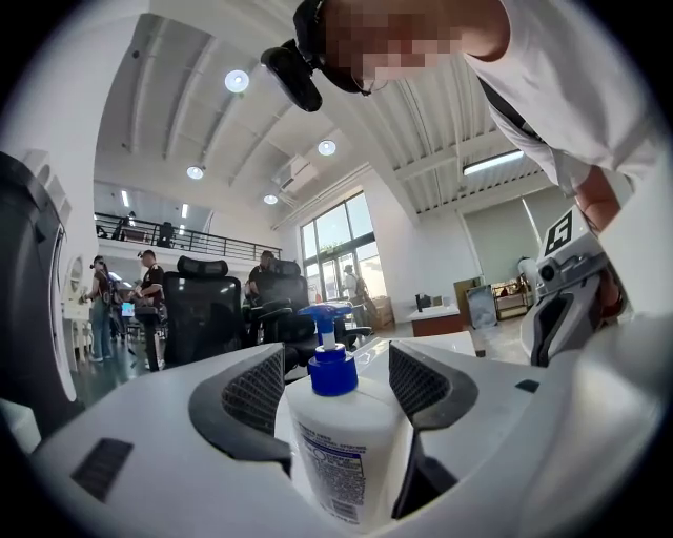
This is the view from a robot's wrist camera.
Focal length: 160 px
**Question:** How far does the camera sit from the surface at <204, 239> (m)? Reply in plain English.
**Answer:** The distance between the camera and the surface at <204, 239> comes out to 4.24 m.

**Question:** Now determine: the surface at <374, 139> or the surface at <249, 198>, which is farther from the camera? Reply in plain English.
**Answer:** Given the surface at <374, 139> and the surface at <249, 198>, the farther one from the lens is the surface at <249, 198>.

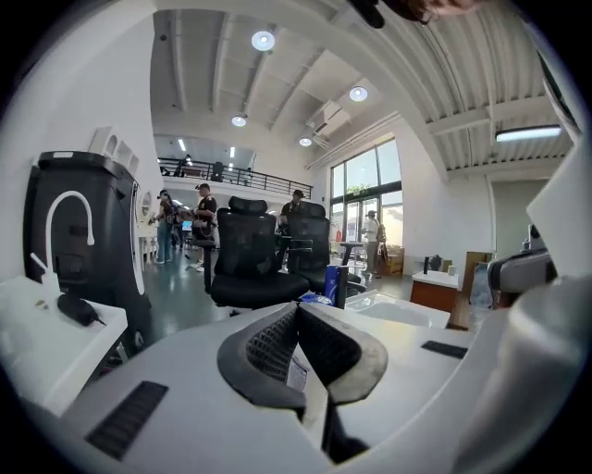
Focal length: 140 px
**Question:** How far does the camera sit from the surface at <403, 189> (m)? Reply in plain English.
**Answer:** The distance between the camera and the surface at <403, 189> comes out to 3.35 m.

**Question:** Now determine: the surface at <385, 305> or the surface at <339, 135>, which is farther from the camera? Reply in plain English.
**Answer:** Given the surface at <385, 305> and the surface at <339, 135>, the farther one from the lens is the surface at <339, 135>.

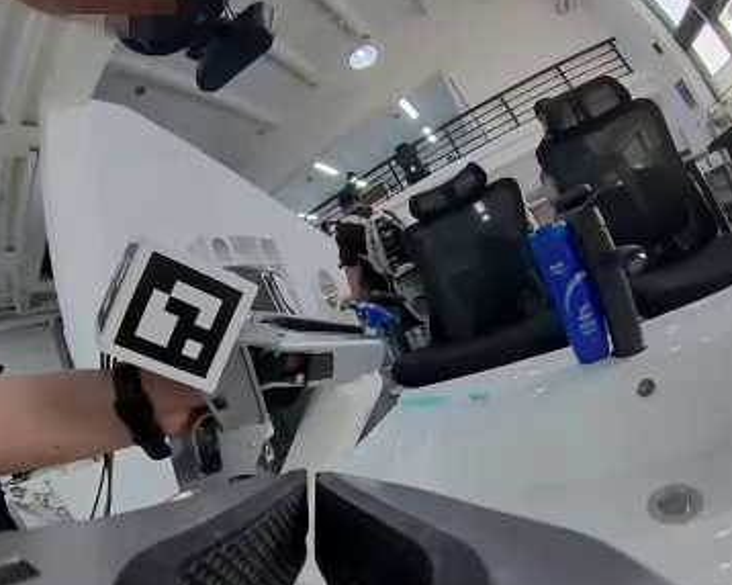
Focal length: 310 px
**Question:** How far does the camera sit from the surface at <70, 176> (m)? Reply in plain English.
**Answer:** The distance between the camera and the surface at <70, 176> comes out to 1.03 m.

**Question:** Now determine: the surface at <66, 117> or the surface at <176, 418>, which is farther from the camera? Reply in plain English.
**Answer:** Given the surface at <66, 117> and the surface at <176, 418>, the farther one from the lens is the surface at <66, 117>.

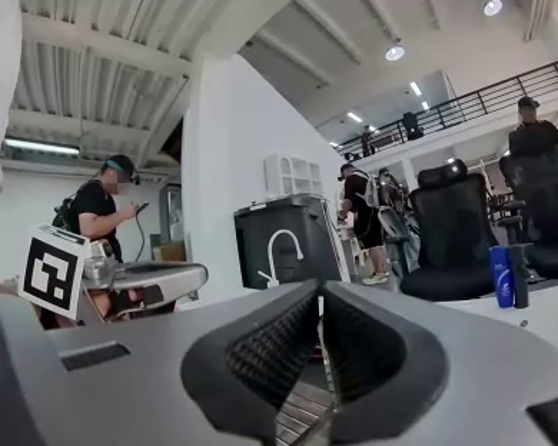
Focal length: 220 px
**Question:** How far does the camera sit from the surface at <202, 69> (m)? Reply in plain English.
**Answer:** The distance between the camera and the surface at <202, 69> comes out to 1.44 m.

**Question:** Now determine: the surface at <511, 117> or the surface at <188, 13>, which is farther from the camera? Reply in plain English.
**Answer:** Given the surface at <511, 117> and the surface at <188, 13>, the farther one from the lens is the surface at <511, 117>.

